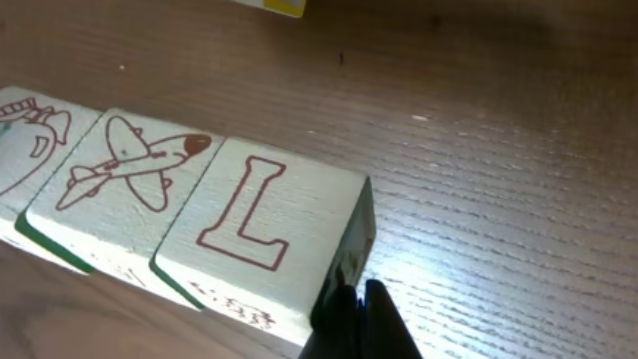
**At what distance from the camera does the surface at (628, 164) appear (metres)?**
Around 0.143 m.

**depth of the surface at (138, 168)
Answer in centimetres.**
Roughly 9.6 cm.

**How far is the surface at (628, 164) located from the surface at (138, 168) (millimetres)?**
Approximately 141 mm.

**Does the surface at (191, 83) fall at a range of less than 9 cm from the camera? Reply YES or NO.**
NO

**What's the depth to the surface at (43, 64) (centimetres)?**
25.2 cm from the camera.

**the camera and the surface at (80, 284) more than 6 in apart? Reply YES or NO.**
YES

